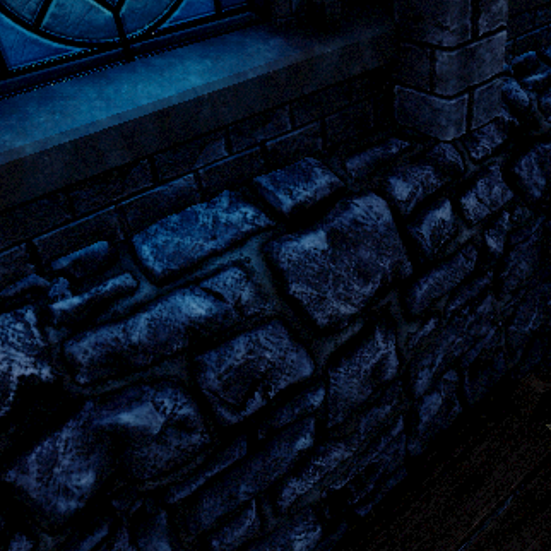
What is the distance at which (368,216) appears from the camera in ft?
8.34

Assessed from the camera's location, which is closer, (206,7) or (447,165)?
(206,7)

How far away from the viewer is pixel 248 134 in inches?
98.0

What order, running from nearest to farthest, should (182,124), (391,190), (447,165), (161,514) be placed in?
(182,124)
(161,514)
(391,190)
(447,165)

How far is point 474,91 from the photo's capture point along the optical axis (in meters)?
2.56

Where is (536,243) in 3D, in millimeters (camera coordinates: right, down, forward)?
(1697, -214, 3442)

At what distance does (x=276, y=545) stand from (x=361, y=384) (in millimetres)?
852

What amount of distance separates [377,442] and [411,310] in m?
0.77

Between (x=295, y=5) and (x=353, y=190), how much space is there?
918 mm

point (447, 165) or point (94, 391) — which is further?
point (447, 165)

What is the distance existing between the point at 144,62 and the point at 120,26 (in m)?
0.16

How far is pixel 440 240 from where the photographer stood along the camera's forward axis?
2.82m

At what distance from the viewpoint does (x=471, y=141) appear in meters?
3.00

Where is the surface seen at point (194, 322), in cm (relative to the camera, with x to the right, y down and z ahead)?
(-31, 17, 227)

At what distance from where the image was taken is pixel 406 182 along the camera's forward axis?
2.73 m

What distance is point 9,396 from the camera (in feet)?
6.85

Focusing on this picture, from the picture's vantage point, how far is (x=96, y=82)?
2.03m

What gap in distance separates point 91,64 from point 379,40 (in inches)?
50.5

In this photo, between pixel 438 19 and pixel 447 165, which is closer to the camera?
pixel 438 19

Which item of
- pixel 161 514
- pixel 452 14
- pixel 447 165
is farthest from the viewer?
pixel 447 165

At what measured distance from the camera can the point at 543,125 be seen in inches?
126

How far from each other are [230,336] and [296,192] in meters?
0.74

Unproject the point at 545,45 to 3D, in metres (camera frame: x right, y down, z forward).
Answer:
(1.84, -1.56, 3.41)
